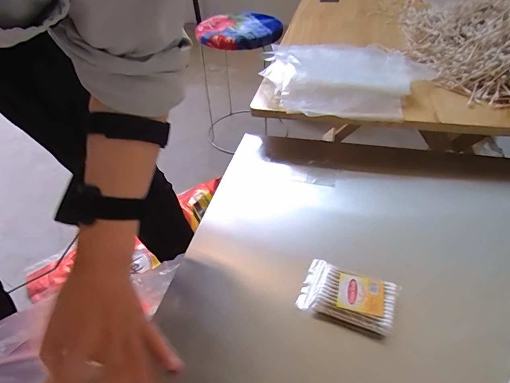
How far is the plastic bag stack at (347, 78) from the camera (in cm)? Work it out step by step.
Opposite edges: (264, 69), (430, 79)
Real span ≈ 30.4 cm
Apparent span = √((430 − 264)² + (79 − 69)²) = 166 px
Focal length ≈ 320 px
Depth = focal length × real span ÷ apparent span = 320 × 30.4 ÷ 166 = 58.6 cm
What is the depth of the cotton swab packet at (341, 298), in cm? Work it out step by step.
Opposite edges: (303, 281), (394, 312)
Real span ≈ 10.0 cm
Apparent span = √((394 − 303)² + (312 − 281)²) = 96 px
Depth = focal length × real span ÷ apparent span = 320 × 10.0 ÷ 96 = 33.3 cm
